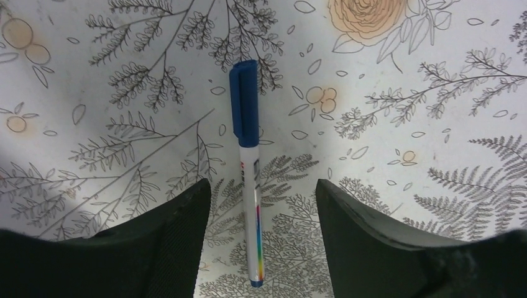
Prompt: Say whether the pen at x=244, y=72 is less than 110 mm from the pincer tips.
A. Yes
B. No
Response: A

